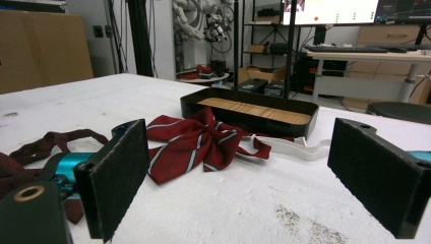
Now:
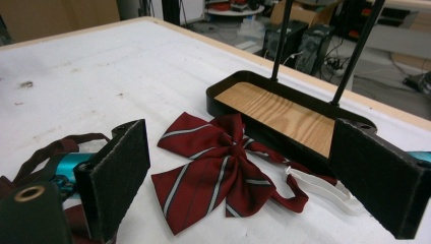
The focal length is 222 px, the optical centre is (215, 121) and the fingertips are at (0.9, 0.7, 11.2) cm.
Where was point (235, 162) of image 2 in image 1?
[209, 136]
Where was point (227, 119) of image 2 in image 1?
[199, 113]
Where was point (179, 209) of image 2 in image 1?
[161, 169]
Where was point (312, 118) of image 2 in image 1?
[271, 111]
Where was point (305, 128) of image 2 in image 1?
[268, 114]
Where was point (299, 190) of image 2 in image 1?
[262, 144]
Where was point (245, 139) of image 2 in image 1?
[216, 122]
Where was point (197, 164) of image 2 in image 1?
[175, 143]
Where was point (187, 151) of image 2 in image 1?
[166, 137]
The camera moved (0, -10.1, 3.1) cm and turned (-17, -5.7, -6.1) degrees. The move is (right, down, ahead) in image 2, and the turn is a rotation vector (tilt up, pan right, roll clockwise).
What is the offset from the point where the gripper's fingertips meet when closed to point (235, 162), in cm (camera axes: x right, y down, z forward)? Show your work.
Match in image 1: (209, 136)
Lens distortion: small
Without the rotation = (209, 136) rotated by (17, 5.7, 6.1) degrees = (233, 70)
Disparity in y = 70 - 162 = -92 px
Pixels from centre = 70 - 121 = -51 px
Depth = (focal length · move down - pixels from centre · move ahead) / disparity = (222 · (-10.1) - (-51) · 3.1) / (-92) = (-2242.2 - (-158.1)) / (-92) = -2084.1 / (-92) = 22.7 cm
Right of the camera = (x - centre x) · depth / focal length = (235 - 215) · 22.7 / 222 = 2.0 cm
Down from the camera = (y - centre y) · depth / focal length = (162 - 121) · 22.7 / 222 = 4.2 cm
Offset = (right, down, depth) - fingertips = (2.0, 4.2, 22.7) - (0.9, 0.7, 11.2) = (1.1, 3.5, 11.5) cm
Would the fingertips close on that exact spot? no
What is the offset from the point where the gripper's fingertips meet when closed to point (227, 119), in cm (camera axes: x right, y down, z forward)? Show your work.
Match in image 1: (199, 113)
Lens distortion: small
Without the rotation = (199, 113) rotated by (17, 5.7, 6.1) degrees = (226, 44)
Disparity in y = 44 - 119 = -75 px
Pixels from centre = 44 - 121 = -77 px
Depth = (focal length · move down - pixels from centre · move ahead) / disparity = (222 · (-10.1) - (-77) · 3.1) / (-75) = (-2242.2 - (-238.7)) / (-75) = -2003.5 / (-75) = 26.7 cm
Right of the camera = (x - centre x) · depth / focal length = (227 - 215) · 26.7 / 222 = 1.4 cm
Down from the camera = (y - centre y) · depth / focal length = (119 - 121) · 26.7 / 222 = -0.2 cm
Offset = (right, down, depth) - fingertips = (1.4, -0.2, 26.7) - (0.9, 0.7, 11.2) = (0.5, -0.9, 15.5) cm
Would the fingertips close on that exact spot? no
